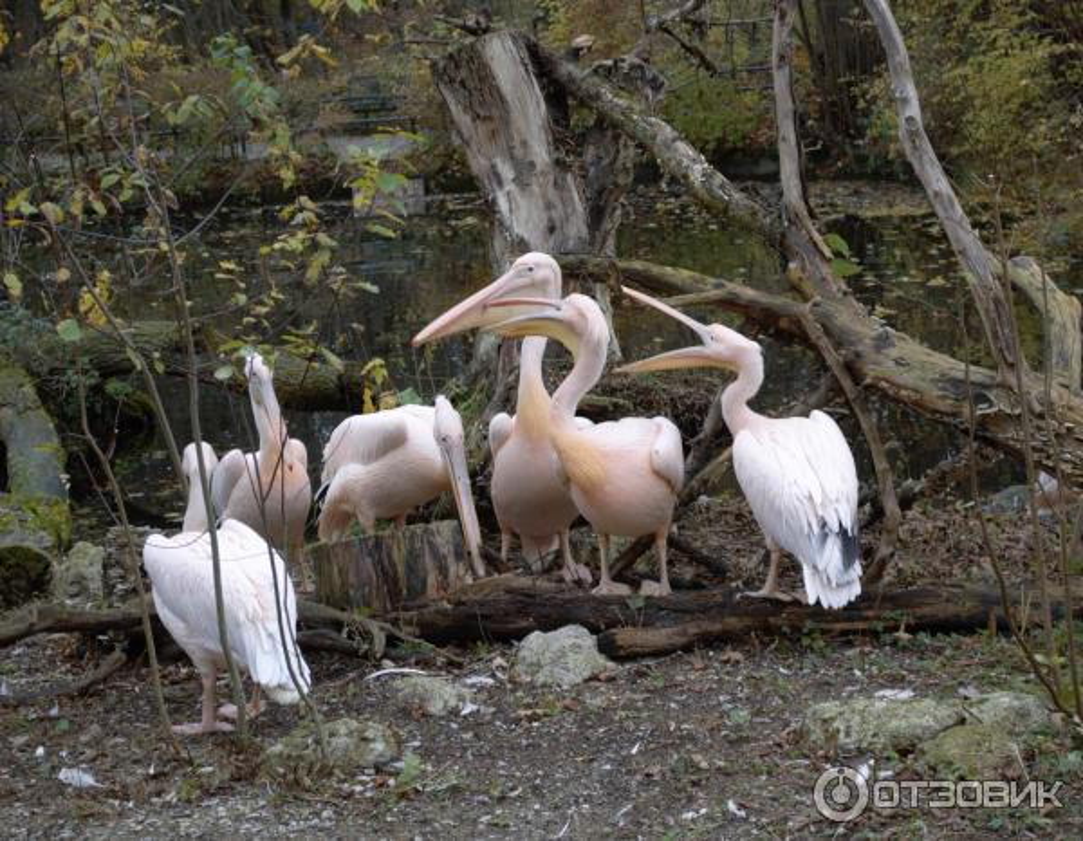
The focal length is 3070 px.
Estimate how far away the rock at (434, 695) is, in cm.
939.1
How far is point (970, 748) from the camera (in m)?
7.406
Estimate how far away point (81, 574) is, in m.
13.742
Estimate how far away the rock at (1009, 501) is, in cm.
1516.4
